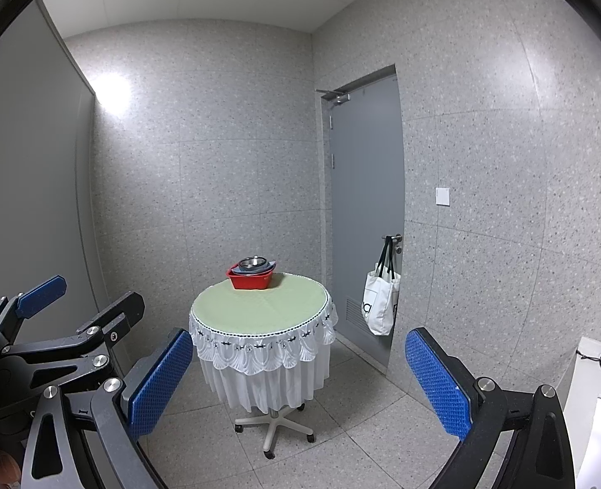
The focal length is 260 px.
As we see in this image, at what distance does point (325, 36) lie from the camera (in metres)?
1.651

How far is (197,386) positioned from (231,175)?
1.596 meters

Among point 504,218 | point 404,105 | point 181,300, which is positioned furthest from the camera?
point 181,300

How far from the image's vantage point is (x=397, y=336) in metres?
1.544

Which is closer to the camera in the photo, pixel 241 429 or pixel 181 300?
pixel 241 429

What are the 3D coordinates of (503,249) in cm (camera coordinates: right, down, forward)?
(86.6, 1.2, 84.6)

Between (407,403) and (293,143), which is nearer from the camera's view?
(407,403)

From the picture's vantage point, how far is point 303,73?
1882 millimetres

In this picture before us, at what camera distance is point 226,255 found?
6.148ft

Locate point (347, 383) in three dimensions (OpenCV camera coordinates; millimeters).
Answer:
(350, 1015, 1672)

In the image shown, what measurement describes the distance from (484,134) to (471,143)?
8.4cm

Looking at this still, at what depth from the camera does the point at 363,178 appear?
174.6 cm

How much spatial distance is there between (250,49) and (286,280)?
182.4 centimetres

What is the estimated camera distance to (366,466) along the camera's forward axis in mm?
974

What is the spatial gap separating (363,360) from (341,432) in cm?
75.5

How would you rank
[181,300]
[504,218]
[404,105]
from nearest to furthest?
[504,218]
[404,105]
[181,300]

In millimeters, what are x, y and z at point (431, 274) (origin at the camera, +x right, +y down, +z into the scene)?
(706, 160, 1250)

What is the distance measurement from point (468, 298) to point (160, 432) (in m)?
1.955

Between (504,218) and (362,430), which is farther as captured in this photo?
(362,430)

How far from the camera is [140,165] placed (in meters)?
1.442

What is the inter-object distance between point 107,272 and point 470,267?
2.212 metres

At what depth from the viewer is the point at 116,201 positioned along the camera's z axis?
140.2 cm

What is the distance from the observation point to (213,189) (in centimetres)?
173.6
